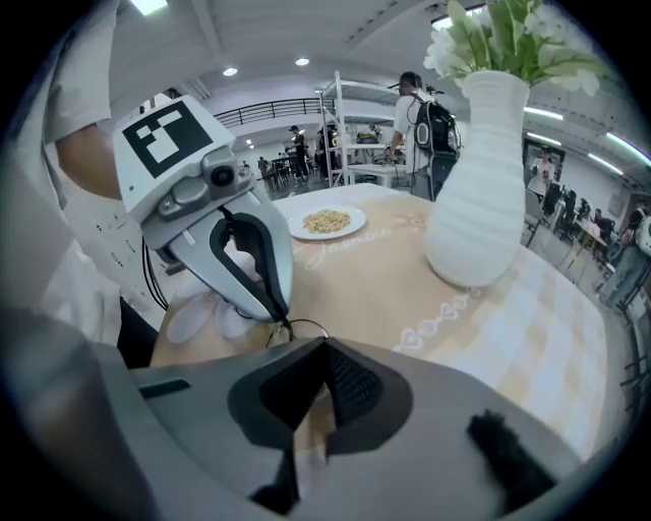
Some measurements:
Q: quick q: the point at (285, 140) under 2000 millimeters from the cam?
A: no
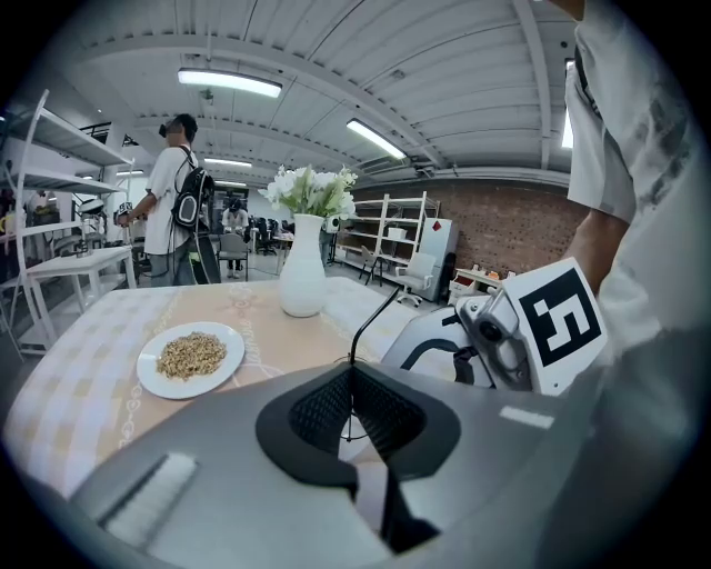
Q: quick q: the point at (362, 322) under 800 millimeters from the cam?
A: yes
